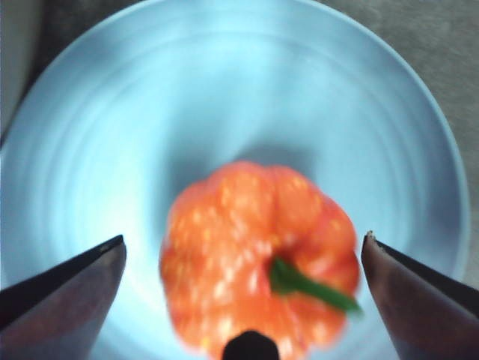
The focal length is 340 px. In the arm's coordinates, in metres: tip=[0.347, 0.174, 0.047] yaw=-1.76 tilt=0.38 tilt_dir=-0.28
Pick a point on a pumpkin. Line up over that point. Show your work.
Pumpkin: pixel (257, 255)
Spot straight below the gripper: (245, 244)
Gap right in the picture: about 0.003 m
Gap up in the picture: about 0.001 m
Picture right, in the arm's axes = (cos(yaw), sin(yaw)) = (cos(-1.76), sin(-1.76)) = (-0.188, -0.982)
Picture up, in the arm's axes = (-sin(yaw), cos(yaw)) = (0.982, -0.188)
Move = gap right * picture right + gap up * picture up = 0.003 * (-0.188, -0.982) + 0.001 * (0.982, -0.188) = (0.000, -0.003) m
Target = tip + move = (0.347, 0.174) + (0.000, -0.003) = (0.347, 0.171) m
Length of the move = sqrt(0.000^2 + (-0.003)^2) = 0.003 m
Already lined up (within 0.02 m)? 0.003 < 0.02, so yes
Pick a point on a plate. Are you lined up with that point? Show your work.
Plate: pixel (224, 90)
Spot straight below the gripper: (245, 244)
Gap right in the picture: about -0.010 m
Gap up in the picture: about 0.069 m
Picture right, in the arm's axes = (cos(yaw), sin(yaw)) = (cos(-1.76), sin(-1.76)) = (-0.188, -0.982)
Picture up, in the arm's axes = (-sin(yaw), cos(yaw)) = (0.982, -0.188)
Move = gap right * picture right + gap up * picture up = -0.010 * (-0.188, -0.982) + 0.069 * (0.982, -0.188) = (0.070, -0.003) m
Target = tip + move = (0.347, 0.174) + (0.070, -0.003) = (0.417, 0.171) m
Length of the move = sqrt(0.070^2 + (-0.003)^2) = 0.070 m
Lined up (within 0.02 m)? 0.070 >= 0.02, so no
